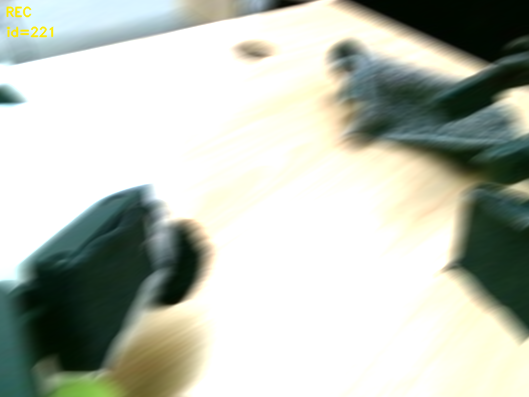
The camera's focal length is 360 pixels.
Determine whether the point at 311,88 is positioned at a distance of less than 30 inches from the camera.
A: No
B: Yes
B

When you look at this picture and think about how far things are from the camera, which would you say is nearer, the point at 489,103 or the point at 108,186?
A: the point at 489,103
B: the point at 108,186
B

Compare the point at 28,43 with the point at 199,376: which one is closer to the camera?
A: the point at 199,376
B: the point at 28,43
A

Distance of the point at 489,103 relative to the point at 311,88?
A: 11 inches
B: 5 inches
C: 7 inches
C

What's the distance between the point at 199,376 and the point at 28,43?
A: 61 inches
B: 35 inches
A

